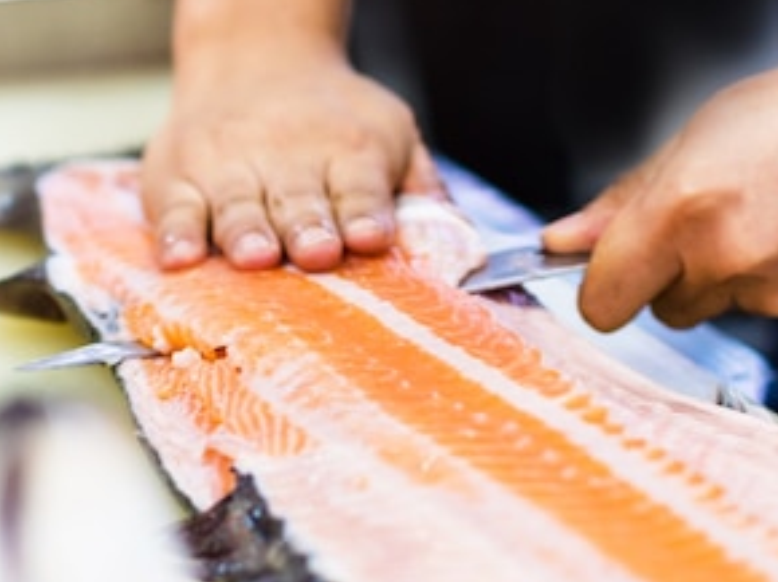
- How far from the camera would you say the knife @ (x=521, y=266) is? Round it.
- Along the camera's viewing axis, the knife @ (x=521, y=266) is 120 cm out.
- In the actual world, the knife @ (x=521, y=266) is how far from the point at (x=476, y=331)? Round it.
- The straight-line distance between the knife @ (x=521, y=266) and the point at (x=476, y=331) is 7 cm.
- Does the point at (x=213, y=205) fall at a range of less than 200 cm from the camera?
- yep
